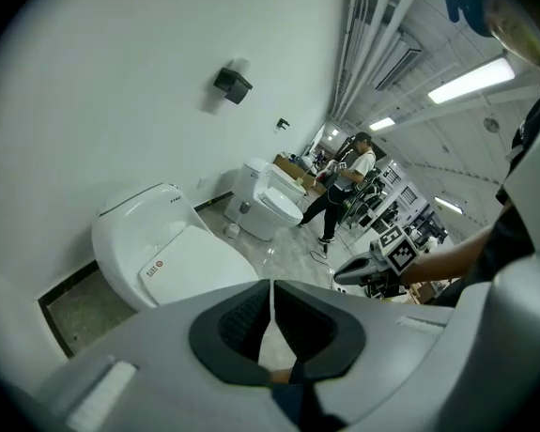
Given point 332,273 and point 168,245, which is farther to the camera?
point 332,273

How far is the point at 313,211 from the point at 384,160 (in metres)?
4.657

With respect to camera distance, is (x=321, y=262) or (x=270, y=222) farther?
(x=321, y=262)

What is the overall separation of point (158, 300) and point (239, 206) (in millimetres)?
1119

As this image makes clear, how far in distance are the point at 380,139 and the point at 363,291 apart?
4.510 m

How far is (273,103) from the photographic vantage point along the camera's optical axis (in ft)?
3.707

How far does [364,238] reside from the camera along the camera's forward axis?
2.838 metres

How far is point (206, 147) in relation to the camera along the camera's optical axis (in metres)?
0.834

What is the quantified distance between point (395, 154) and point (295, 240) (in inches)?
189.54

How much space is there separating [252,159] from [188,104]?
0.753m

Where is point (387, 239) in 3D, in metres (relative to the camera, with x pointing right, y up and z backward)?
(0.258, -0.052, -0.258)

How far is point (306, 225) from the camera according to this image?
7.969ft

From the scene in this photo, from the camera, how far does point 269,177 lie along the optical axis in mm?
1473

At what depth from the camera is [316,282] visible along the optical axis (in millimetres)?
1459

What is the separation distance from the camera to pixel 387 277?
243 millimetres

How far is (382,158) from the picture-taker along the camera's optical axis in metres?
4.283

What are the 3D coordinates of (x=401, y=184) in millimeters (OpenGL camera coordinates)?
(4807, 1134, -4001)

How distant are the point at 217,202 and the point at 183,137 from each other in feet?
3.243

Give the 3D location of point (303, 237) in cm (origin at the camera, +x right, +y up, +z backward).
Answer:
(50.4, -31.8, -207.5)

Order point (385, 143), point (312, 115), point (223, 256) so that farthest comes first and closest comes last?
point (385, 143), point (312, 115), point (223, 256)

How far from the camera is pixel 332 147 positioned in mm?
4663

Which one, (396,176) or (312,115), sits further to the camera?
(396,176)

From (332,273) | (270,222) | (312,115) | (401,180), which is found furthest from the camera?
(401,180)
